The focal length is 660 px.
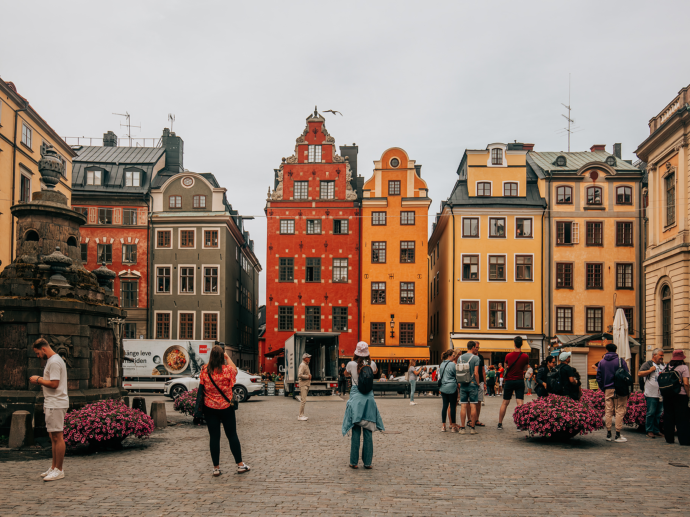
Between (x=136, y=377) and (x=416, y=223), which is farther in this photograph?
(x=416, y=223)

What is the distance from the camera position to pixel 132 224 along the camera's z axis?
45.5 metres

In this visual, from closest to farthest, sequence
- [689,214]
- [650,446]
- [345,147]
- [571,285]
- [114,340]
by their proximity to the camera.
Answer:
[650,446] < [114,340] < [689,214] < [571,285] < [345,147]

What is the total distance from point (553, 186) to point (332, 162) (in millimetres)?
14821

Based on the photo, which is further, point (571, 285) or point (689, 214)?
point (571, 285)

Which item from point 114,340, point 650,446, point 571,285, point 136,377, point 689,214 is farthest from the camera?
point 571,285

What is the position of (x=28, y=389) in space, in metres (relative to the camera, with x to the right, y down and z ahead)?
(-6.10, 2.53, 12.84)

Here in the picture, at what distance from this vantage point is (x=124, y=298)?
148 feet

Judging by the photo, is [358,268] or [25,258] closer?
[25,258]

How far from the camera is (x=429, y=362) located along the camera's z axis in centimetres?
4722

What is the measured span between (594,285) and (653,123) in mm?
13767

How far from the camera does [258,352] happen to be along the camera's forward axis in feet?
224

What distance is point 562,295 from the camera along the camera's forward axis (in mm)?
42471

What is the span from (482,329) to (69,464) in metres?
34.6

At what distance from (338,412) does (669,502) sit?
14795 millimetres

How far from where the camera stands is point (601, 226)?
42928mm

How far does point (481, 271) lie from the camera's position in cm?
4274

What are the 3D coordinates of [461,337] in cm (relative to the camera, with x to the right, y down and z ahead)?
(740, 500, 4200)

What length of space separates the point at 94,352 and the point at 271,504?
783 cm

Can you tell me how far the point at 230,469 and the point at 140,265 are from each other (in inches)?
1475

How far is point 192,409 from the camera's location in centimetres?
1711

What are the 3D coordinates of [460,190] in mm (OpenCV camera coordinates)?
(7664, -4524, 44092)

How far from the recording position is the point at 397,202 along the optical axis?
44954 millimetres
